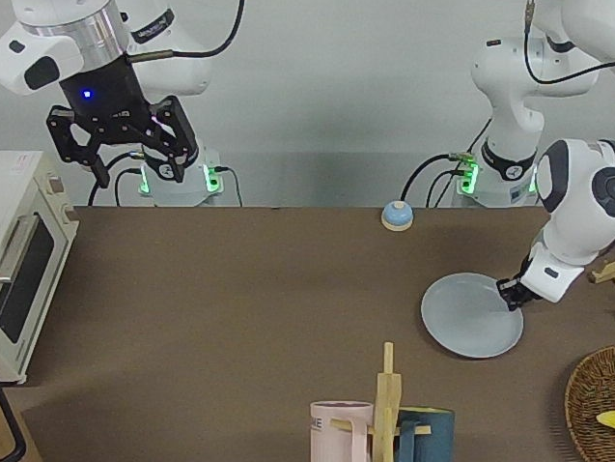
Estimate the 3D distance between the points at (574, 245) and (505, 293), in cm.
18.3
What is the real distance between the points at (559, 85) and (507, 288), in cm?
46.1
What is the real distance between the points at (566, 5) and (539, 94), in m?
0.369
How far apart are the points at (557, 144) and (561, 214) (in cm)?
10.7
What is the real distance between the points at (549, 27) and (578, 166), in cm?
39.8
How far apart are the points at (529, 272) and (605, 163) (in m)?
0.183
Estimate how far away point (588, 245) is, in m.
0.835
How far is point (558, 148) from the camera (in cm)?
85.9
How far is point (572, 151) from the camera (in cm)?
84.6
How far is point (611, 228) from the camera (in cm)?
79.9
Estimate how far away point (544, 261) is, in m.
0.895
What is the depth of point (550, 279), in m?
0.889
